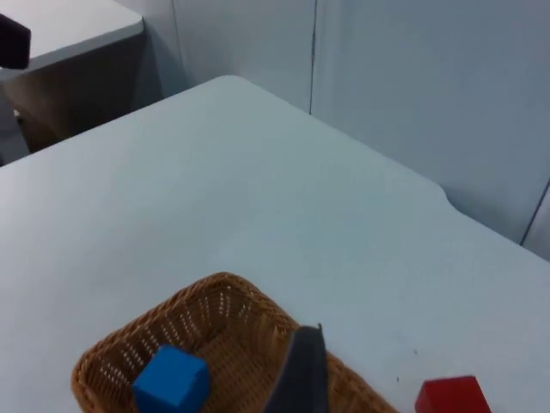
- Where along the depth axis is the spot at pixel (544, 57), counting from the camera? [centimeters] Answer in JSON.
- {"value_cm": 55.7}
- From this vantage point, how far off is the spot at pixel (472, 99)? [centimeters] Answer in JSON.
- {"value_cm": 65.0}
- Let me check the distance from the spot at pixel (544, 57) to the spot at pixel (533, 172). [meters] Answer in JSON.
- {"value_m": 0.142}
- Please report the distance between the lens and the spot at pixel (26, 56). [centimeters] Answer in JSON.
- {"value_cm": 28.0}
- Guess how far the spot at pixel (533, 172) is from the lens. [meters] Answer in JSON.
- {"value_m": 0.637}
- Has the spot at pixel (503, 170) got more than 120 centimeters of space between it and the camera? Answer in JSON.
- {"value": false}
